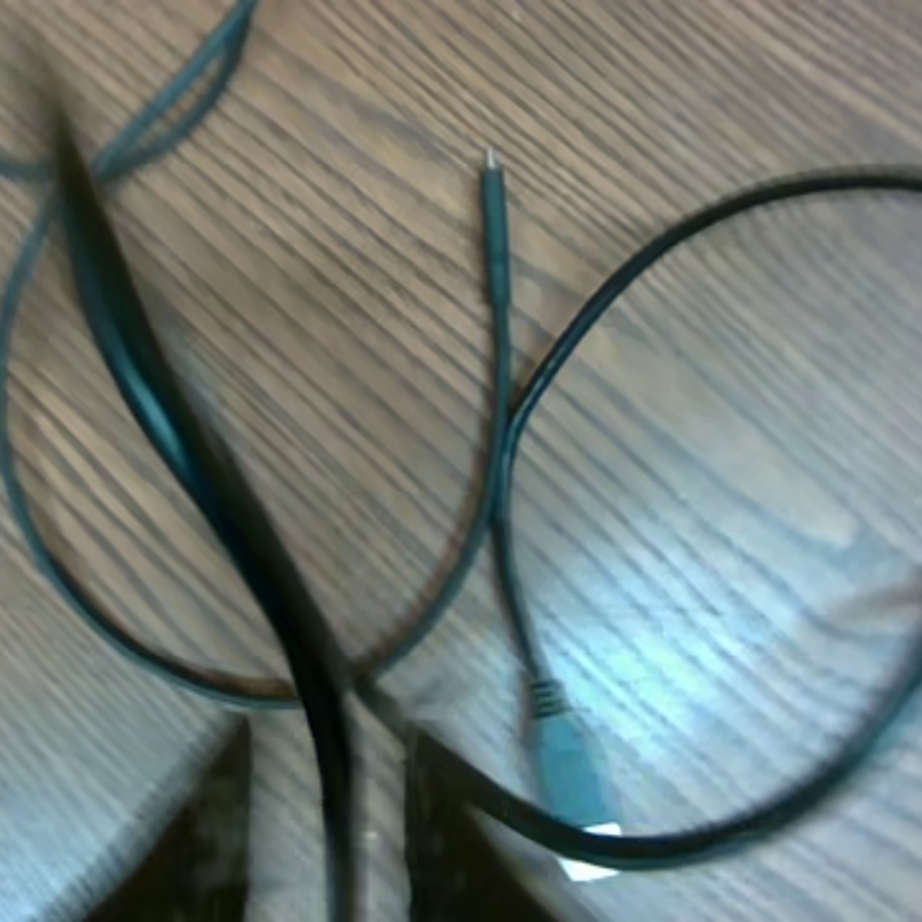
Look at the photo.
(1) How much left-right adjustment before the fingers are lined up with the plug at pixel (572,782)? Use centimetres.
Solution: Centering the tool tip on the plug at pixel (572,782) calls for a sideways translation of 6.1cm right.
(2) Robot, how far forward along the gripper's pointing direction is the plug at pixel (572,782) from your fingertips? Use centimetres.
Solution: In the gripper's forward direction, the gap from the tips to the plug at pixel (572,782) measures 8.6cm.
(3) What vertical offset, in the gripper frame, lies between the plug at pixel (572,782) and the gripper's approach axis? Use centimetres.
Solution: The up/down move of the end effector in its own frame that lines it up with the plug at pixel (572,782) is 9.7cm down.
